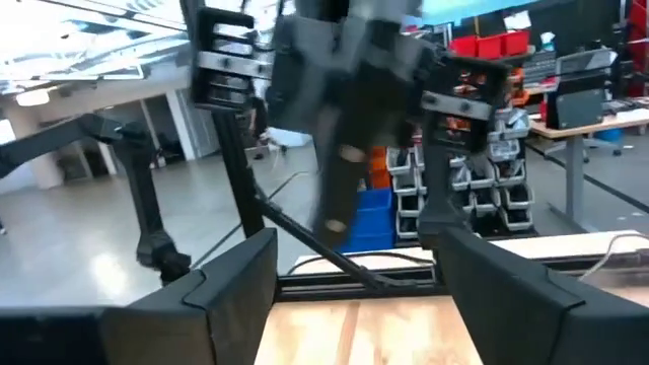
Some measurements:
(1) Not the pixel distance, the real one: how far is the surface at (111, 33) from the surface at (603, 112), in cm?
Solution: 563.3 cm
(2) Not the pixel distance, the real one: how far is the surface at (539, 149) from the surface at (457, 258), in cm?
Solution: 488.3 cm
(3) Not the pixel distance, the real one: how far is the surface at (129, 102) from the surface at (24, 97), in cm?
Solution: 125.3 cm
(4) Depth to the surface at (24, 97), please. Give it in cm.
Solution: 454.6 cm
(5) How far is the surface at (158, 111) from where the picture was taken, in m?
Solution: 5.357 m
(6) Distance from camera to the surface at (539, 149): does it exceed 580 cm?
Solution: Nope
